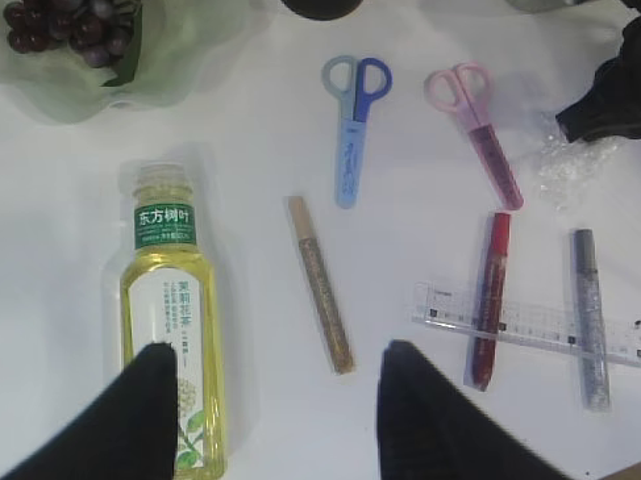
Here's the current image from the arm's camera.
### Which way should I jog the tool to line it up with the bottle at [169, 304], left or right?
left

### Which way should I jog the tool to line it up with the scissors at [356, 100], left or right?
right

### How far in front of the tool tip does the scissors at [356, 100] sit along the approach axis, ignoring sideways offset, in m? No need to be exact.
0.39

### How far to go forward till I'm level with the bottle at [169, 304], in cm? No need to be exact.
25

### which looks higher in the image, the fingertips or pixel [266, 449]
the fingertips

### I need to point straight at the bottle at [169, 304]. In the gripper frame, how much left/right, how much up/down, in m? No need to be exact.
0.06 to the left, 0.12 down

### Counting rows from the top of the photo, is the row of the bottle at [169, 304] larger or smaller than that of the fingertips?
smaller

